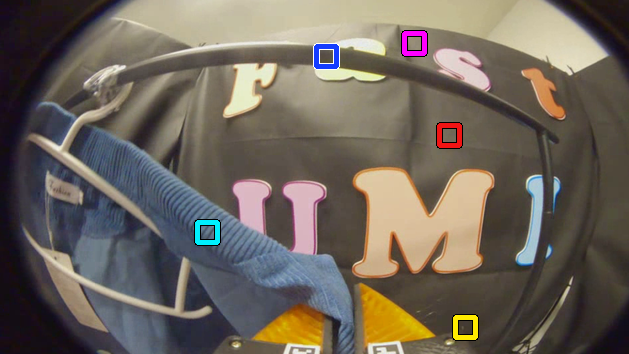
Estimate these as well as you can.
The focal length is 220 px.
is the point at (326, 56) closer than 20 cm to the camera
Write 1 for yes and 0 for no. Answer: 1
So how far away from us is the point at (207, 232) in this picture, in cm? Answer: 10.3 cm
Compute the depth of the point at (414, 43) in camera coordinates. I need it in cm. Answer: 56.9 cm
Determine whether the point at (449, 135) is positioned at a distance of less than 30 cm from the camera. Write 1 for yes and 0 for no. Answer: 0
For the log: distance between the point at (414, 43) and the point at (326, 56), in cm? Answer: 74.0 cm
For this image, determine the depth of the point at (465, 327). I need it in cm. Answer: 31.8 cm
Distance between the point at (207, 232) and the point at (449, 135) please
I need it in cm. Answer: 55.5 cm
